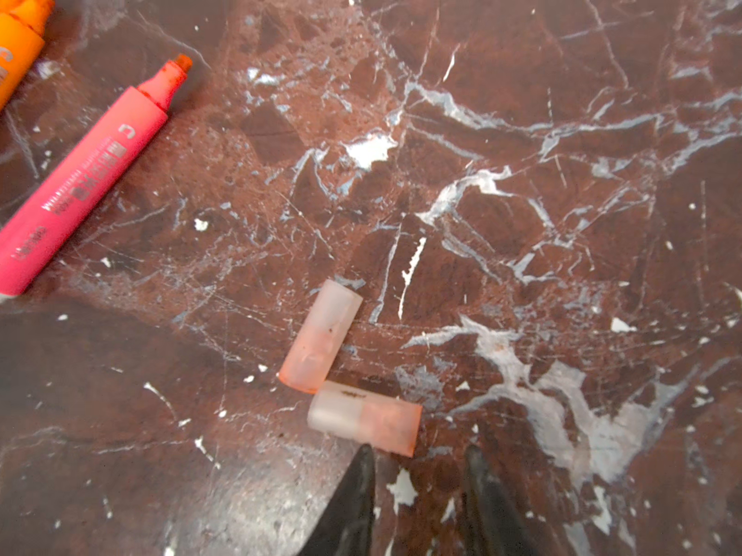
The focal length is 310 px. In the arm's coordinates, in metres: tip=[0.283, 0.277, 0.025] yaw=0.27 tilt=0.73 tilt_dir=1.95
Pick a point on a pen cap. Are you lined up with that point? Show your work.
Pen cap: pixel (362, 415)
Where the gripper would land if it went straight down: (414, 449)
Offset right in the picture ≈ -0.017 m
Offset up in the picture ≈ 0.011 m
Picture right, in the arm's axes = (cos(yaw), sin(yaw)) = (cos(0.27), sin(0.27)) = (0.964, 0.267)
Picture up, in the arm's axes = (-sin(yaw), cos(yaw)) = (-0.267, 0.964)
Move = offset right × picture right + offset up × picture up = -0.017 × (0.964, 0.267) + 0.011 × (-0.267, 0.964) = (-0.019, 0.006) m
New position = tip + move = (0.283, 0.277) + (-0.019, 0.006) = (0.264, 0.283) m
Distance to move = √((-0.019)² + 0.006²) = 0.01992 m
Lined up (within 0.02 m)? 0.01992 < 0.02, so yes
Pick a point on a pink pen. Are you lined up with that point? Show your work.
Pink pen: pixel (50, 215)
Where the gripper would land if it went straight down: (414, 449)
Offset right in the picture ≈ -0.144 m
Offset up in the picture ≈ 0.081 m
Picture right, in the arm's axes = (cos(yaw), sin(yaw)) = (cos(0.27), sin(0.27)) = (0.964, 0.267)
Picture up, in the arm's axes = (-sin(yaw), cos(yaw)) = (-0.267, 0.964)
Move = offset right × picture right + offset up × picture up = -0.144 × (0.964, 0.267) + 0.081 × (-0.267, 0.964) = (-0.160, 0.040) m
New position = tip + move = (0.283, 0.277) + (-0.160, 0.040) = (0.123, 0.317) m
Distance to move = √((-0.160)² + 0.040²) = 0.165 m
Lined up (within 0.02 m)? 0.165 ≥ 0.02, so no
